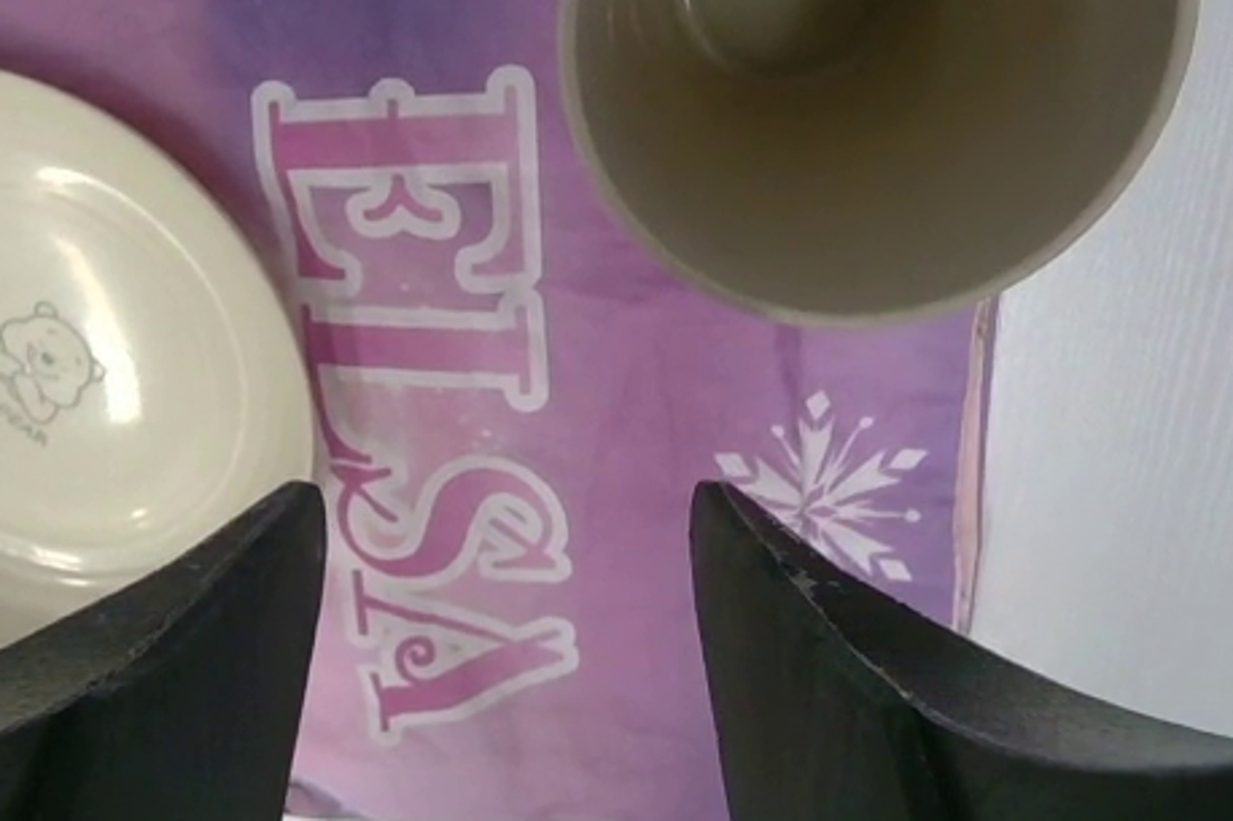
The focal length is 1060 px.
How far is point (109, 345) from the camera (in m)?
0.325
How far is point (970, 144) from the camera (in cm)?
19.1
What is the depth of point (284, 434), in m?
0.321
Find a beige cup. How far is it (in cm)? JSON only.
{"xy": [881, 6], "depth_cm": 25.6}
